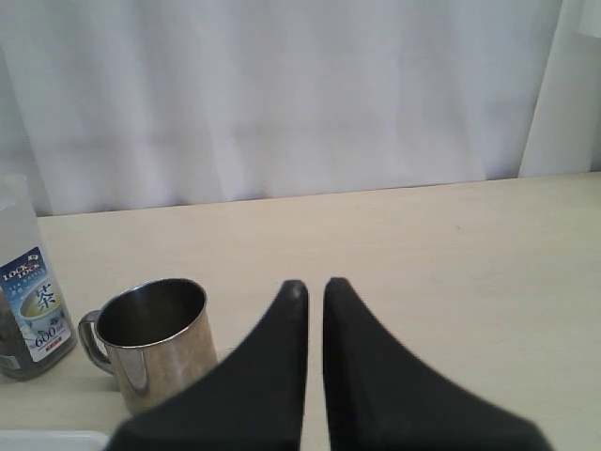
Comparing the spot at pixel (x=571, y=184) with the spot at pixel (x=537, y=360), the object at greater depth is the spot at pixel (x=571, y=184).
The spot at pixel (x=104, y=41) has a depth from the camera of 62.0 cm.
Along the camera's viewing axis, the spot at pixel (x=580, y=103) is 66.4 cm out.
Comparing the spot at pixel (x=171, y=229) with the spot at pixel (x=456, y=287), the object at greater depth is the spot at pixel (x=171, y=229).
As the crow flies, the spot at pixel (x=104, y=41) to the spot at pixel (x=171, y=229) is 26.5 cm.
In this image, the depth of the spot at pixel (x=167, y=220) is roughly 68.3 cm.
A string stretched from the spot at pixel (x=580, y=103) to the spot at pixel (x=537, y=360) would measure 44.3 cm.
